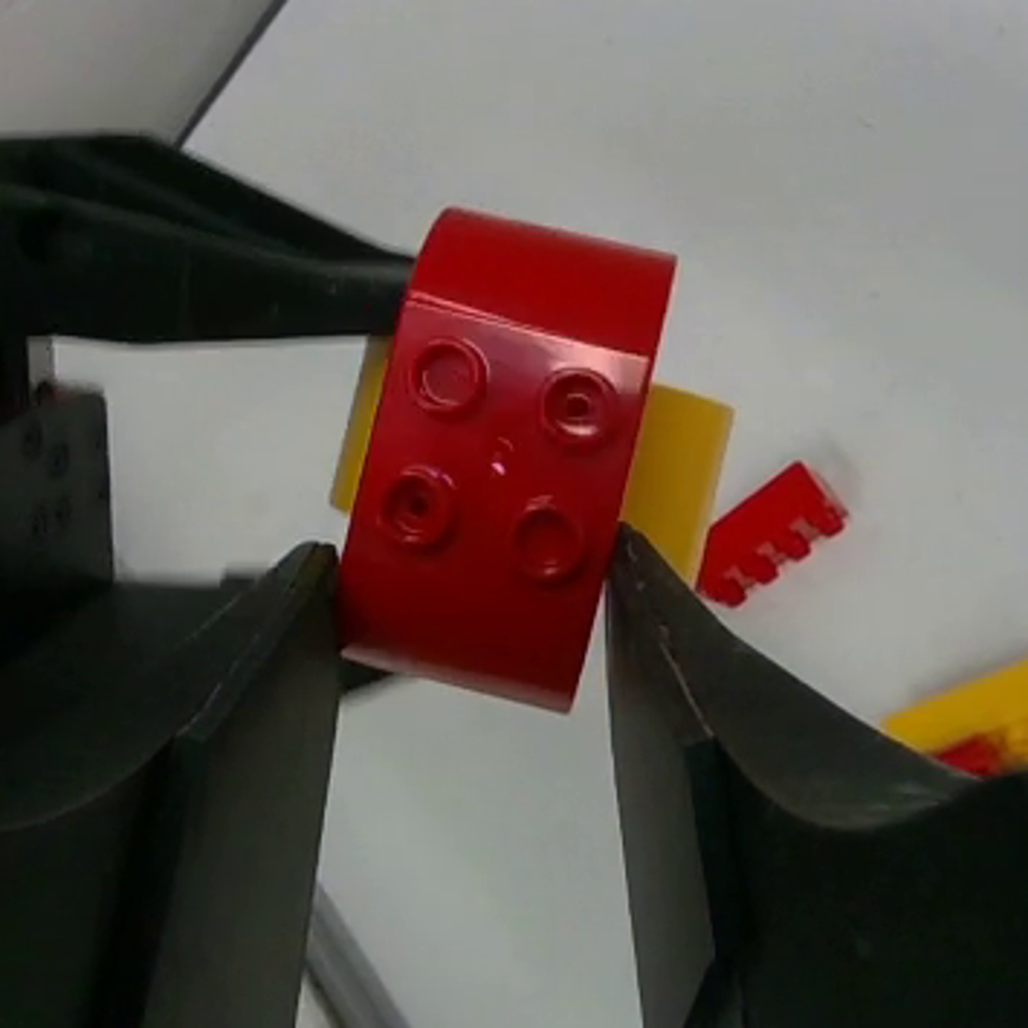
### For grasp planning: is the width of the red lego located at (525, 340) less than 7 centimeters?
yes

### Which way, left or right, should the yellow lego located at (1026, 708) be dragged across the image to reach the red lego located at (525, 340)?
left

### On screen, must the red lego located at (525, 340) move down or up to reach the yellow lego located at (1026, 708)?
down

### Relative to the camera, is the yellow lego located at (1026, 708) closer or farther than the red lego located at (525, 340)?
farther

